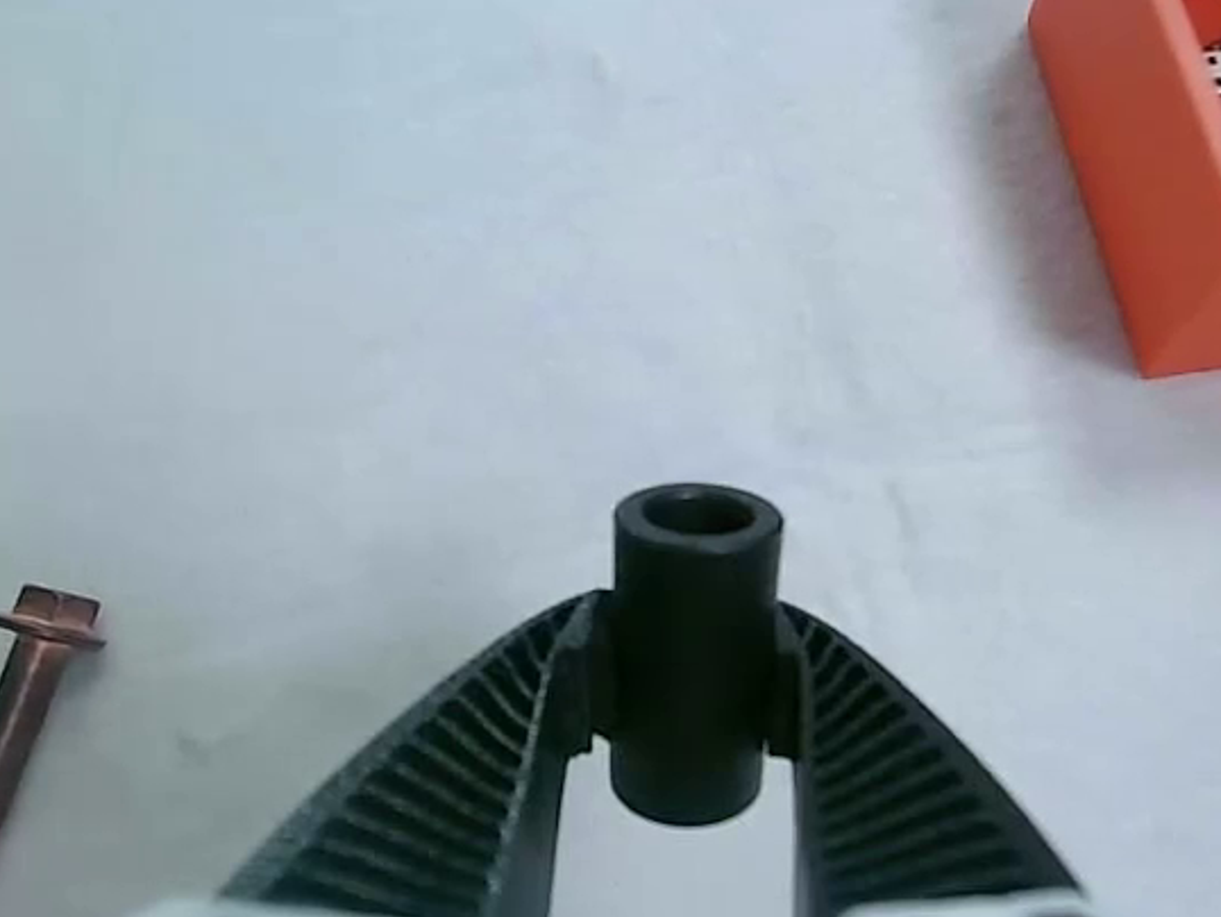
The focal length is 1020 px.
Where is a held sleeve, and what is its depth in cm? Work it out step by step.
Location: (695, 620)
Opposite edges: (697, 484), (697, 825)
Apparent size = 825 - 484 = 341 px
Actual size ≈ 4.5 cm
Distance from the camera = focal length * actual size / apparent size = 1020 * 4.5 / 341 = 13.5 cm
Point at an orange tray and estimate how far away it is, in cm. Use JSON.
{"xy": [1201, 230], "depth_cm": 19.5}
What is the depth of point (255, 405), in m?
0.23
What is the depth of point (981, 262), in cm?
23.7
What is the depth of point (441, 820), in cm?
9.3
